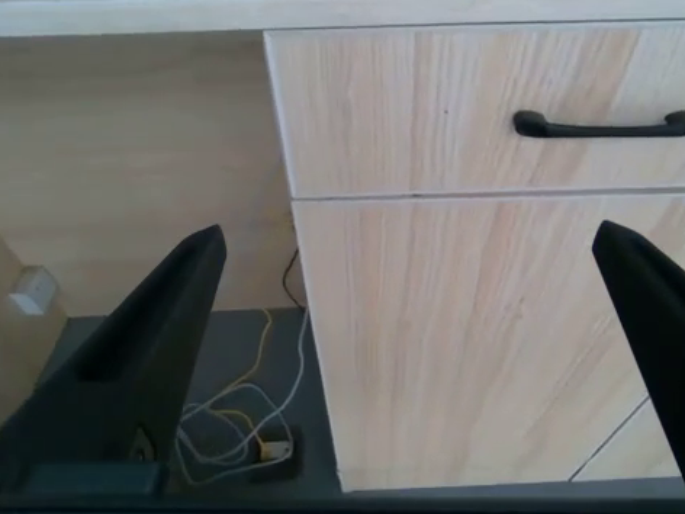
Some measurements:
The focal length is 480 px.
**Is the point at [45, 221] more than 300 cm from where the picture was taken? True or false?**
False.

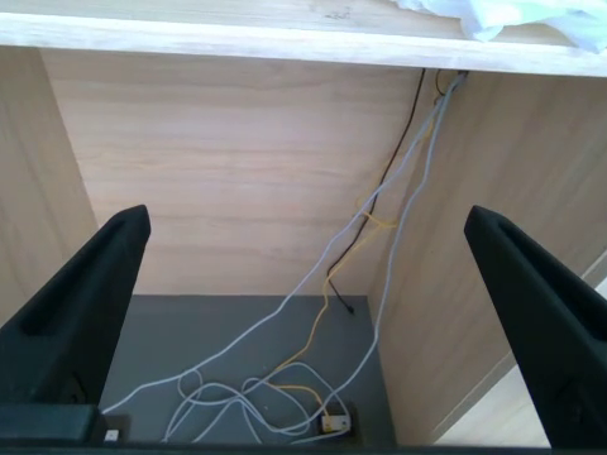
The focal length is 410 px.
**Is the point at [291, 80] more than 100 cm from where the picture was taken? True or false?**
False.

